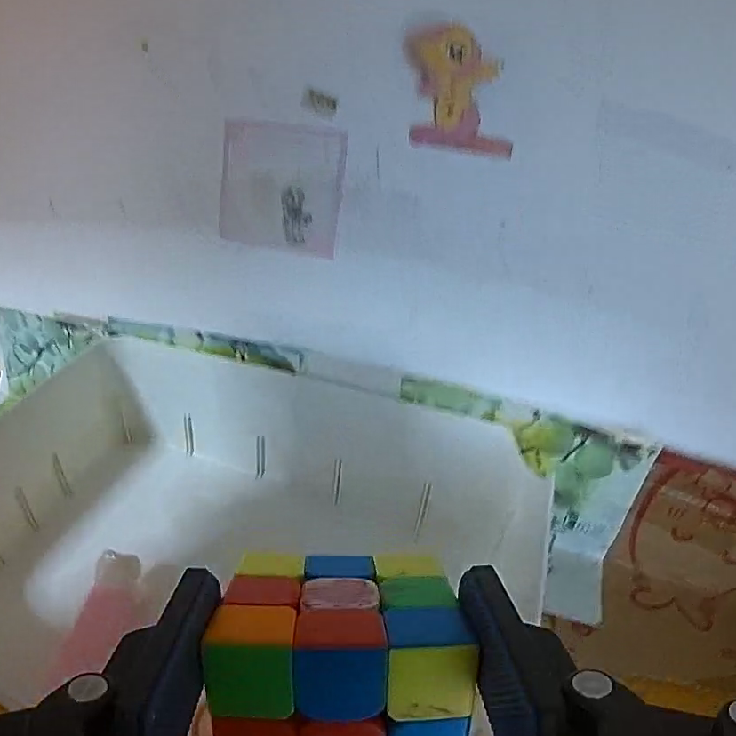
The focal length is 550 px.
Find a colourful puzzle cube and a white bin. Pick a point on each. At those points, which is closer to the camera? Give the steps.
Colourful puzzle cube: at (340, 649), depth: about 9.5 cm
White bin: at (167, 456), depth: about 38.6 cm
Compare the depths: 9.5 < 38.6
Answer: colourful puzzle cube
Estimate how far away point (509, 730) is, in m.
0.08
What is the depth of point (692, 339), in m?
0.23
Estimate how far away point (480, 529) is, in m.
0.33
